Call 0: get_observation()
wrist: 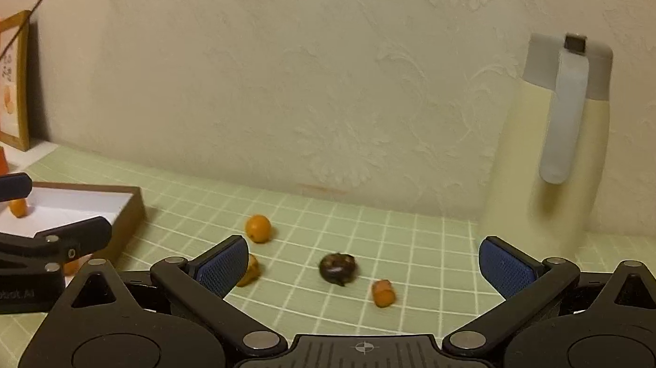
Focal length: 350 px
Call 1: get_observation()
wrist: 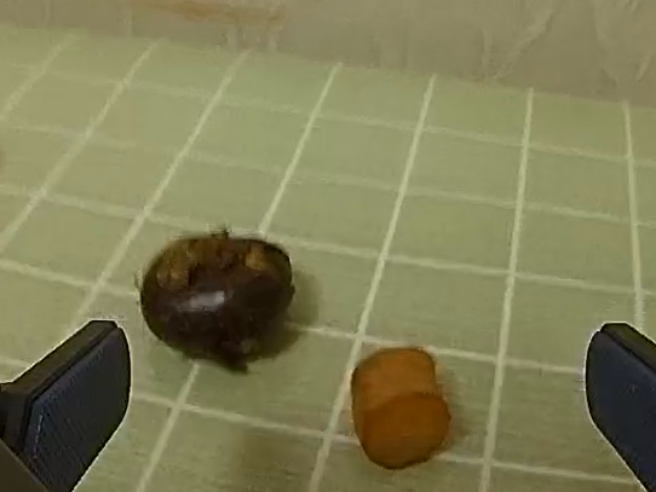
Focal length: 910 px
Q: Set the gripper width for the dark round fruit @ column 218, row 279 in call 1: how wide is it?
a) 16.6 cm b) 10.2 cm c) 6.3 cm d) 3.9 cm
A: d)
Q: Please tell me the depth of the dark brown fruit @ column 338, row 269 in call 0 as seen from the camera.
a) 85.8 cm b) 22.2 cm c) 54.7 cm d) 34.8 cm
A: d)
